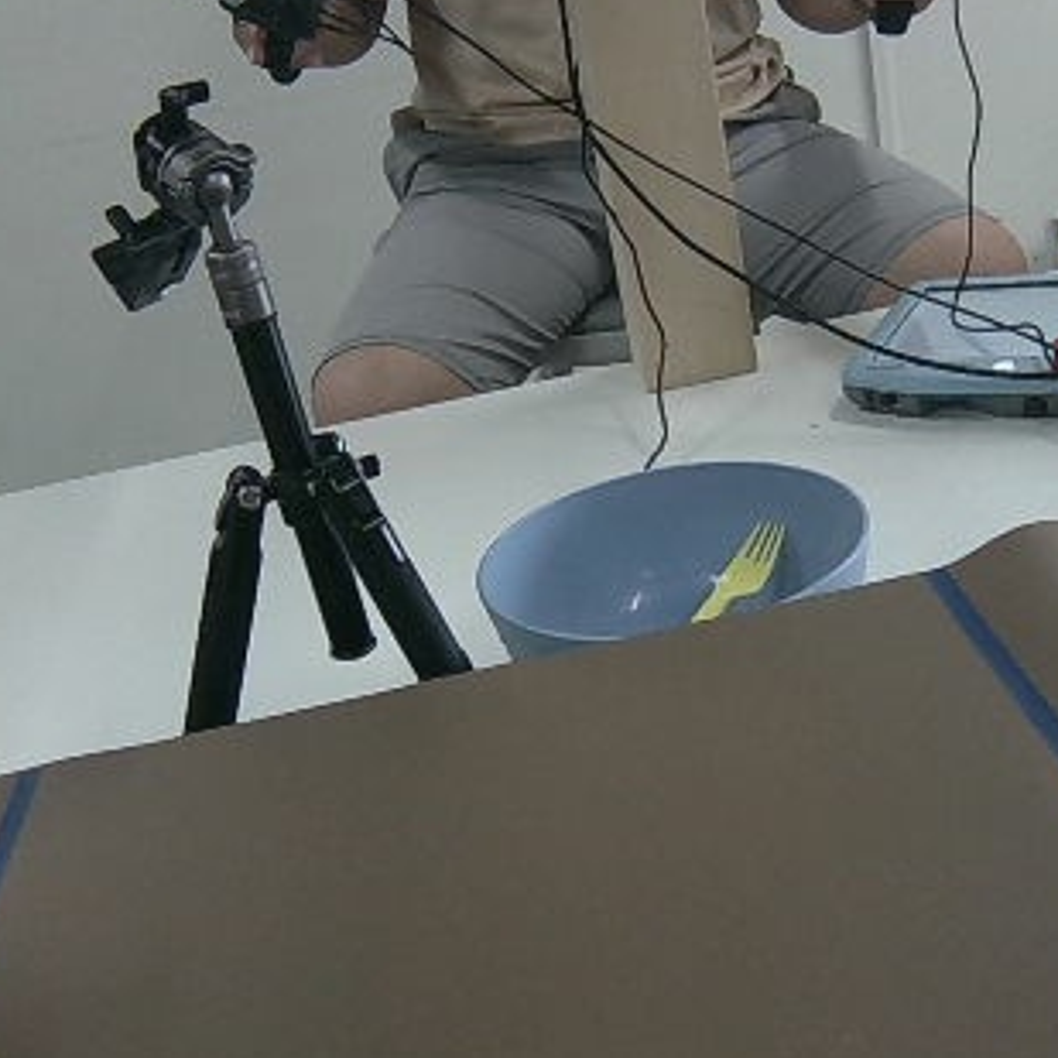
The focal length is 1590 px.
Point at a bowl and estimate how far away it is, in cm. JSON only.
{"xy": [621, 556], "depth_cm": 86.1}
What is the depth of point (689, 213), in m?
1.222
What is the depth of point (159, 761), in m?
0.665
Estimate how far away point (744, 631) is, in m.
0.679
